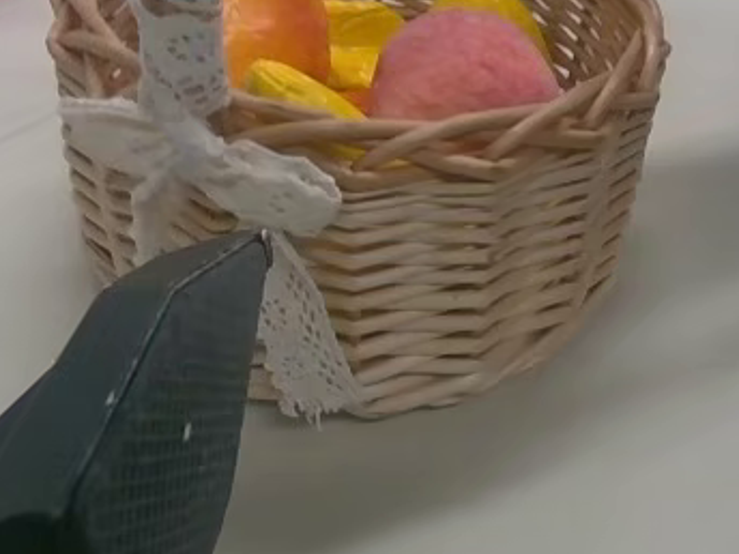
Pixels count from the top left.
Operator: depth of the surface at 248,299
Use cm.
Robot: 9.7 cm
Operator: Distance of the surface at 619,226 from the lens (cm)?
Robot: 24.8 cm
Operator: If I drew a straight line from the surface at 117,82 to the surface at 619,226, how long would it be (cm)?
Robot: 14.9 cm
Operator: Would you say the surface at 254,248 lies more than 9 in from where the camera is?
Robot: No
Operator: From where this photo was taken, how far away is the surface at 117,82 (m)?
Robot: 0.235 m
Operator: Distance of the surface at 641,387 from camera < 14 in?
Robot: Yes
